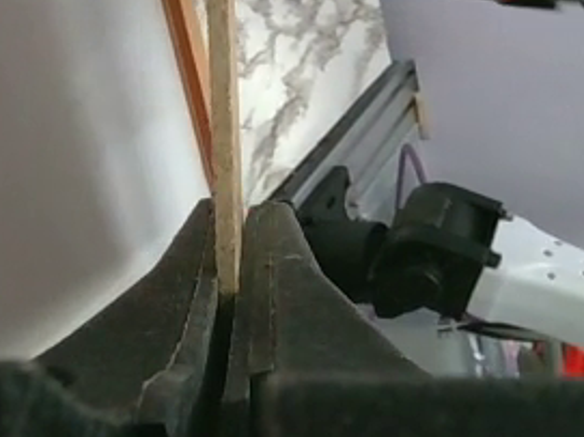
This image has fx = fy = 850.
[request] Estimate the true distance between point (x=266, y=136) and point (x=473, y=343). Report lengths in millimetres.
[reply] 575mm
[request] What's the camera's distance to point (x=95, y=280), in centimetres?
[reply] 45cm
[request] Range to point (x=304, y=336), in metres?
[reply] 0.09m
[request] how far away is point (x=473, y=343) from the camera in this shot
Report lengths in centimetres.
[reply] 109cm
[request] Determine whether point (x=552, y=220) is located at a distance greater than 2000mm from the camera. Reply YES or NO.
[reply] NO
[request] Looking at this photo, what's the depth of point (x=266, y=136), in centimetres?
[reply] 62cm
